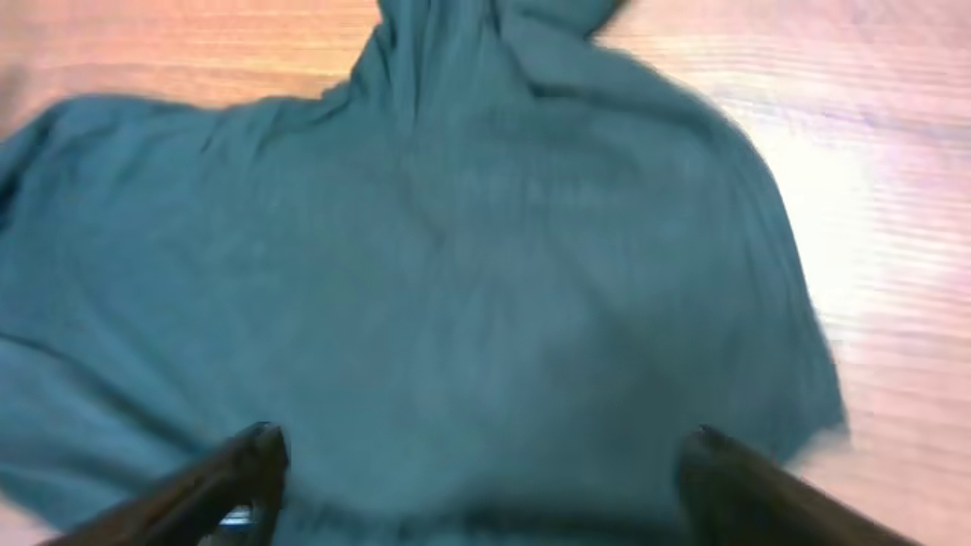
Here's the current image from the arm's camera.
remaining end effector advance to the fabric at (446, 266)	197 mm
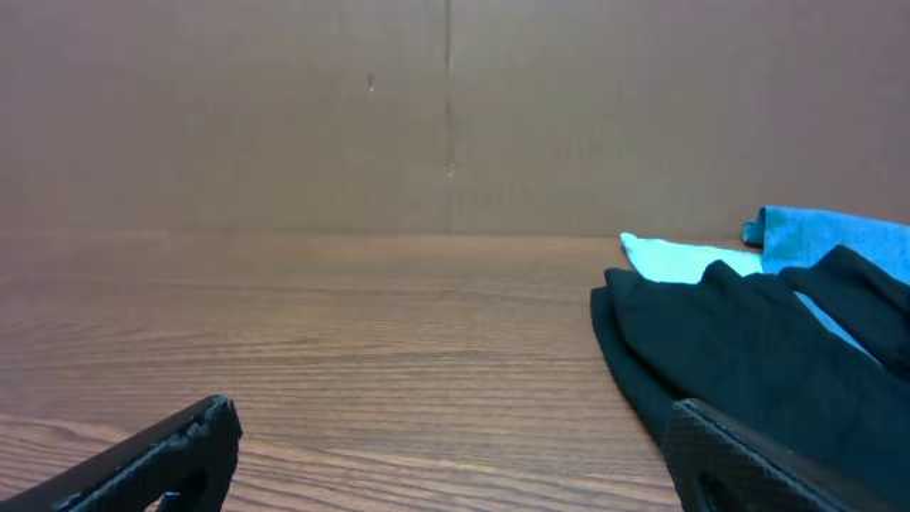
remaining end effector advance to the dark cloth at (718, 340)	231 mm
